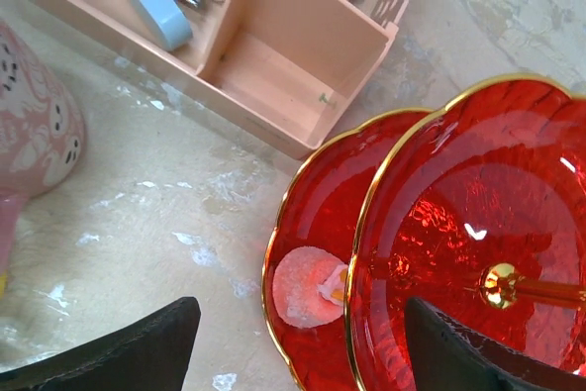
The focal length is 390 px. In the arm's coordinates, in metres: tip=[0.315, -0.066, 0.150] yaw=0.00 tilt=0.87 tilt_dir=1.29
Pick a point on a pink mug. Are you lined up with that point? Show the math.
Pink mug: pixel (43, 126)
Going straight down, the gripper lands at: (249, 275)
Offset right in the picture ≈ -0.105 m
Offset up in the picture ≈ 0.077 m
Picture right, in the arm's axes = (cos(yaw), sin(yaw)) = (cos(0.00), sin(0.00)) = (1.000, 0.000)
Picture up, in the arm's axes = (-sin(yaw), cos(yaw)) = (0.000, 1.000)
Move = offset right × picture right + offset up × picture up = -0.105 × (1.000, 0.000) + 0.077 × (0.000, 1.000) = (-0.105, 0.077) m
Target = tip + move = (0.315, -0.066) + (-0.105, 0.077) = (0.210, 0.011) m
Distance to move = √((-0.105)² + 0.077²) = 0.130 m
Lined up (within 0.02 m)? 0.130 ≥ 0.02, so no
